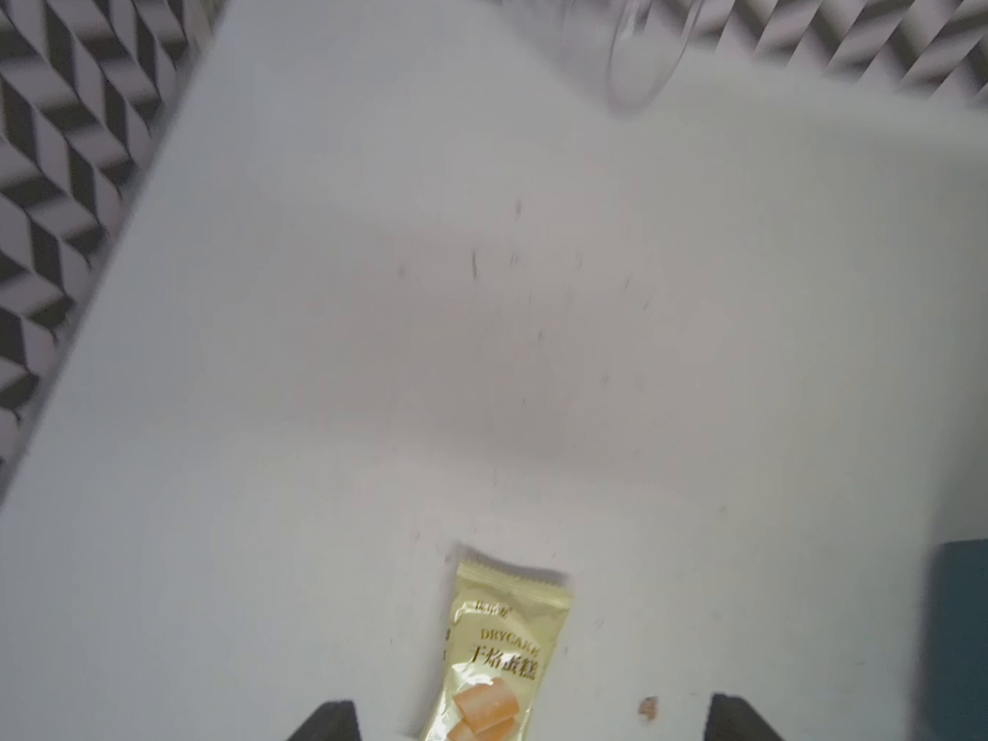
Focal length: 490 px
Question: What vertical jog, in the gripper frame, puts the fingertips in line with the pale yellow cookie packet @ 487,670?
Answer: Shift 12.7 cm down.

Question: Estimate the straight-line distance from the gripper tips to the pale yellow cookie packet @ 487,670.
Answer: That's about 16.2 cm.

